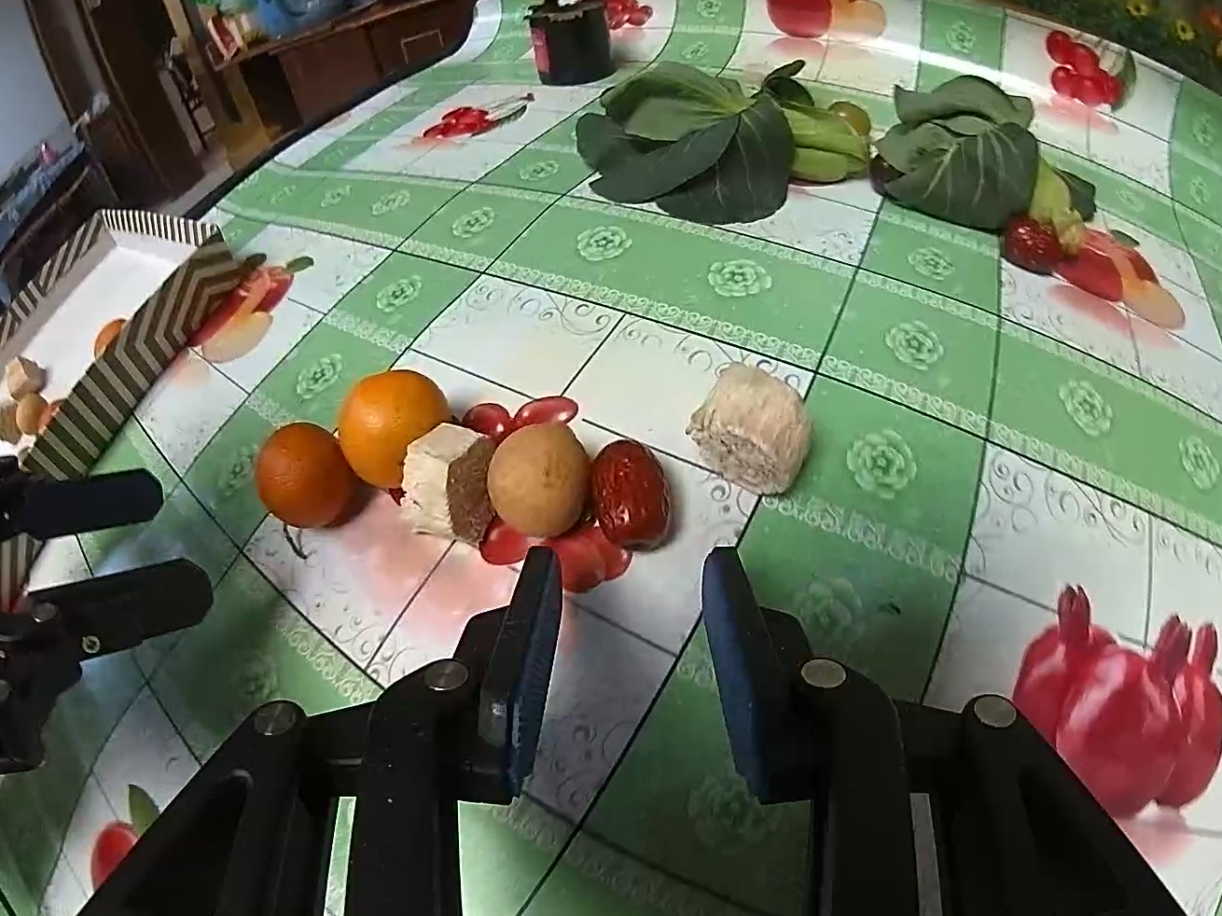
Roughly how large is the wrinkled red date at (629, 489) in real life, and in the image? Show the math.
Real size ≈ 2.7 cm
Edge pixels: (622, 441), (638, 548)
Apparent size = sqrt((638 - 622)^2 + (548 - 441)^2) = 108 px
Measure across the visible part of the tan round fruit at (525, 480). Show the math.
Real size ≈ 2.5 cm
Edge pixels: (487, 480), (588, 480)
Apparent size = 588 - 487 = 101 px
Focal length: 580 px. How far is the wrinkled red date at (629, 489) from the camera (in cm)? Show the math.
Depth = focal length * real size / apparent size = 580 * 2.7 / 108 = 14.5 cm
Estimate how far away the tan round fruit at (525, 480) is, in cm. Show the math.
Depth = focal length * real size / apparent size = 580 * 2.5 / 101 = 14.4 cm
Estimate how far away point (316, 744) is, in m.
0.063
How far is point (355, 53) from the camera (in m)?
1.108
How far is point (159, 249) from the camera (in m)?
0.276
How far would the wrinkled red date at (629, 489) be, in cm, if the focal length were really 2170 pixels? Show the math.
Depth = focal length * real size / apparent size = 2170 * 2.7 / 108 = 54.2 cm
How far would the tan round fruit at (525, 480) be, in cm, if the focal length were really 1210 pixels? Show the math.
Depth = focal length * real size / apparent size = 1210 * 2.5 / 101 = 30.0 cm
